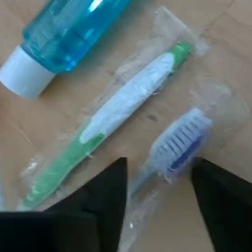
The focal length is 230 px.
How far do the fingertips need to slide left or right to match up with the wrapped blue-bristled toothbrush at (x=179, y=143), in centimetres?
Right 0.6 centimetres.
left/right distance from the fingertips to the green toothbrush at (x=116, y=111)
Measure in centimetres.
Left 2.0 centimetres.
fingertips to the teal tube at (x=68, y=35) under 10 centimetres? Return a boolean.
True
